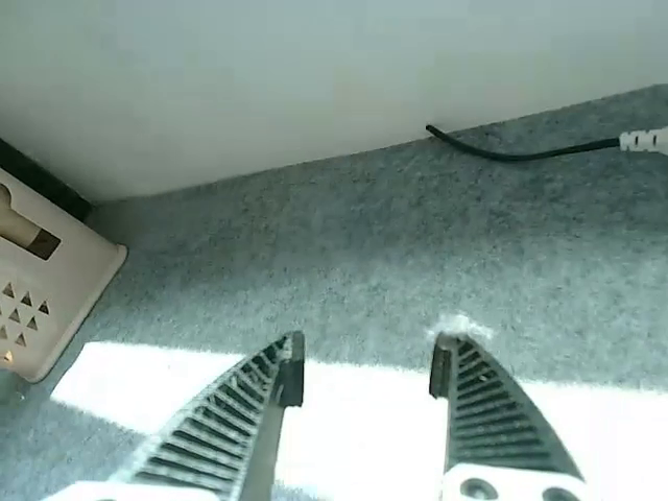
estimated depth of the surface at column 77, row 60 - 37 centimetres
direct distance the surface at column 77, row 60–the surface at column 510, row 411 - 40 centimetres
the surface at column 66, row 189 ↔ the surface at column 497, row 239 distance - 54 centimetres
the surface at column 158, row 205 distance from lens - 53 centimetres
